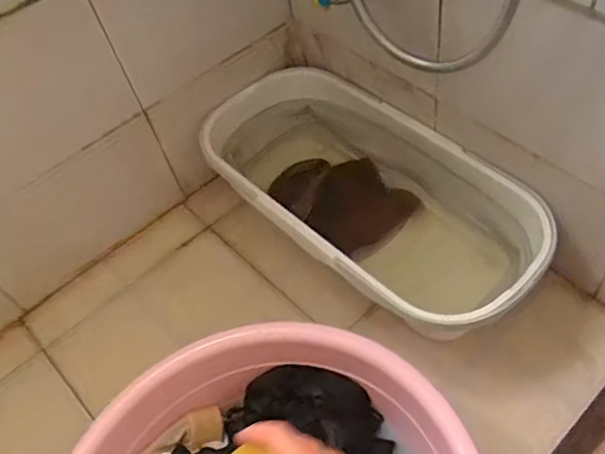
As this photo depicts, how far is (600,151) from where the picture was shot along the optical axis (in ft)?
2.017

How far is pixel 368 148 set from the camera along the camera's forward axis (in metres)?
0.925

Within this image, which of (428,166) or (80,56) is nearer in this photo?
(80,56)

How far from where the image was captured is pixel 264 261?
924mm

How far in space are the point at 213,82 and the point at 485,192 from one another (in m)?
0.453

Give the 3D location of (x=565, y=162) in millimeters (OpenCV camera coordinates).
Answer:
(312, -76, 666)

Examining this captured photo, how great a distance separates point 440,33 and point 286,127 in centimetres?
34.5

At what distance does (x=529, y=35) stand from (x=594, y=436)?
1.710 ft

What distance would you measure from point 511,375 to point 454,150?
1.032 ft

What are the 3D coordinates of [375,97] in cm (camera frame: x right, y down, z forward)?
(11.0, -19.2, 86.5)

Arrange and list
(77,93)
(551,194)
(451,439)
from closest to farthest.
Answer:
(451,439) → (551,194) → (77,93)

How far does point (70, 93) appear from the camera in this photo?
791mm

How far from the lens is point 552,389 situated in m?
0.708

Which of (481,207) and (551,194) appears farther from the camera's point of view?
(481,207)

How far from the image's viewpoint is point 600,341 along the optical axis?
0.748 m

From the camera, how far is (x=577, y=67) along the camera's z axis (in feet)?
1.884

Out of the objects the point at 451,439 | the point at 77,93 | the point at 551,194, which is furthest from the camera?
the point at 77,93

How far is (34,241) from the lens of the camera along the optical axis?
2.872 feet

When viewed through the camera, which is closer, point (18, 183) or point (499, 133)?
point (499, 133)

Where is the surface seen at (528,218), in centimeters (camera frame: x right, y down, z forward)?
(29.4, -1.1, 73.5)

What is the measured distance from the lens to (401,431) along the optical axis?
626 mm

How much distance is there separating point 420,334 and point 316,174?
286 mm

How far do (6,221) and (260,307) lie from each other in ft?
1.191
